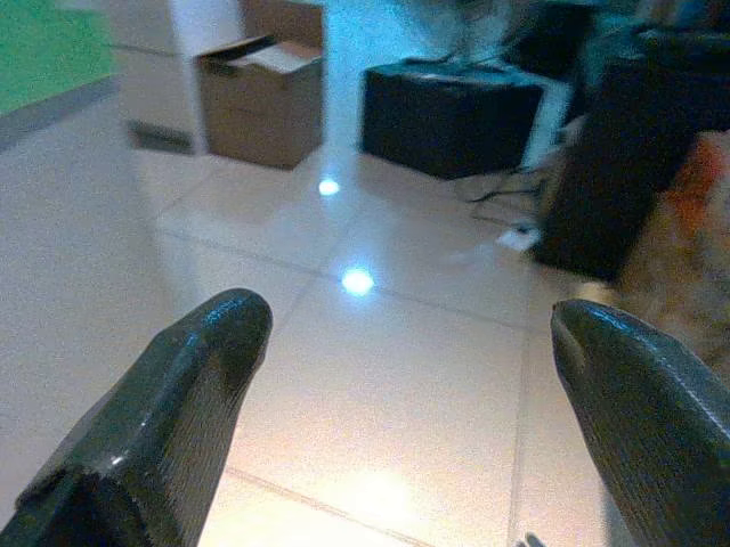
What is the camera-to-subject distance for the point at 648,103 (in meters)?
0.890

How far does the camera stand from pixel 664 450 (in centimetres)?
6.7

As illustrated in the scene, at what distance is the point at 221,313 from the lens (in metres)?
0.094

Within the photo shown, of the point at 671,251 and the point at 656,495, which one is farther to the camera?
the point at 671,251

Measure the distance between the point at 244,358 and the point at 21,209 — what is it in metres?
0.412

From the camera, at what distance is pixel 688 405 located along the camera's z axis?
0.064 metres

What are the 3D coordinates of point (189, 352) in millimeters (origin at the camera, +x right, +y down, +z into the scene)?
(-29, 13, 75)

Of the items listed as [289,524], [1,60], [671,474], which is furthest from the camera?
[289,524]

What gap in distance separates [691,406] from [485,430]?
847mm

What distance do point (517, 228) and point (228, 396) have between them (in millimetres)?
1323

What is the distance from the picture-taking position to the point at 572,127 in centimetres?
110.1

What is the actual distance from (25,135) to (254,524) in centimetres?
61.0

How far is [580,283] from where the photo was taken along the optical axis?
3.825 feet

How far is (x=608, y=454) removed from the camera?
0.262ft

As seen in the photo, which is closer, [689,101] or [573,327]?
[573,327]

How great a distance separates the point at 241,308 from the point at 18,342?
0.430 meters

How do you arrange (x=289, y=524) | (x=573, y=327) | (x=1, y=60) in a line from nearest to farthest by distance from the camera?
1. (x=573, y=327)
2. (x=1, y=60)
3. (x=289, y=524)

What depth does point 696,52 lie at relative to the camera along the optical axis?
891 millimetres

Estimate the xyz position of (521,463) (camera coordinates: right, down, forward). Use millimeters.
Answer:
(273, 336, 810)

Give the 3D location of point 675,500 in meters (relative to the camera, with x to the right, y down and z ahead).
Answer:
(0.044, 0.032, 0.065)

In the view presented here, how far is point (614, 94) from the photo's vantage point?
900mm

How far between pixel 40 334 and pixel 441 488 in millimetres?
627

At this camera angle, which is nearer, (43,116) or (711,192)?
(43,116)
